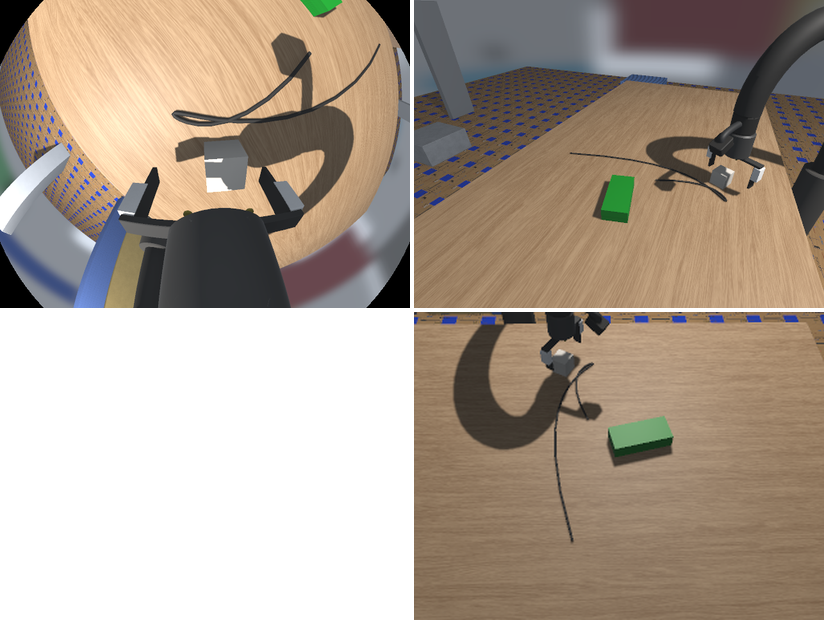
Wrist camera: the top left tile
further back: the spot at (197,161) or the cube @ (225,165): the spot at (197,161)
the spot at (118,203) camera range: 131 centimeters
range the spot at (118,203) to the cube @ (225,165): 167 centimeters
